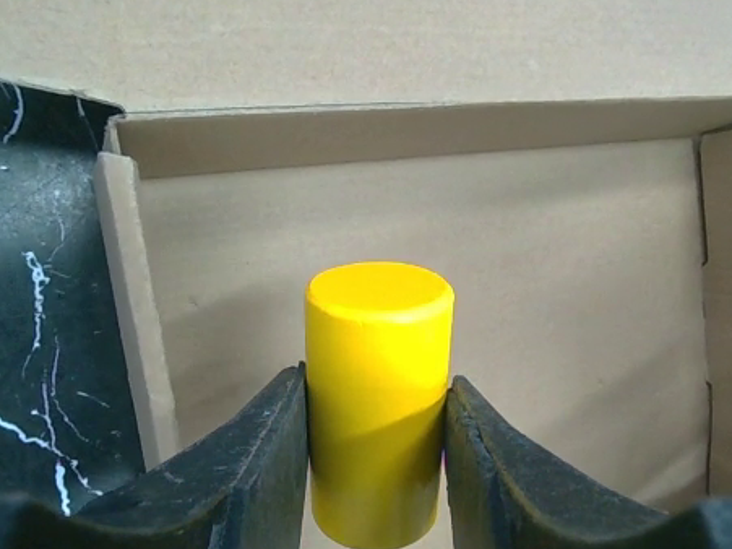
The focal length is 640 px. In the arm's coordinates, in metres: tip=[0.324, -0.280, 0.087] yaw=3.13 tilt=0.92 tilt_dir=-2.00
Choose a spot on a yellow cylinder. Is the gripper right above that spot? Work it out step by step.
Yellow cylinder: at (380, 319)
Where the gripper would land: (376, 388)
Offset right in the image ≈ -0.013 m
Offset up in the image ≈ 0.019 m
Image right, in the arm's axes = (cos(yaw), sin(yaw)) = (cos(3.13), sin(3.13)) = (-1.000, 0.012)
Image up, in the arm's axes = (-sin(yaw), cos(yaw)) = (-0.012, -1.000)
Move = offset right * image right + offset up * image up = -0.013 * (-1.000, 0.012) + 0.019 * (-0.012, -1.000) = (0.013, -0.019) m
Target = tip + move = (0.324, -0.280) + (0.013, -0.019) = (0.337, -0.299) m
Distance to move = sqrt(0.013^2 + (-0.019)^2) = 0.023 m
Lined up (within 0.02 m)? 0.023 >= 0.02, so no
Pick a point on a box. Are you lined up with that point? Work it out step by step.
Box: at (567, 112)
Where the gripper would land: (376, 388)
Offset right in the image ≈ 0.076 m
Offset up in the image ≈ 0.077 m
Image right, in the arm's axes = (cos(yaw), sin(yaw)) = (cos(3.13), sin(3.13)) = (-1.000, 0.012)
Image up, in the arm's axes = (-sin(yaw), cos(yaw)) = (-0.012, -1.000)
Move = offset right * image right + offset up * image up = 0.076 * (-1.000, 0.012) + 0.077 * (-0.012, -1.000) = (-0.077, -0.076) m
Target = tip + move = (0.324, -0.280) + (-0.077, -0.076) = (0.247, -0.356) m
Distance to move = sqrt((-0.077)^2 + (-0.076)^2) = 0.108 m
Lined up (within 0.02 m)? 0.108 >= 0.02, so no
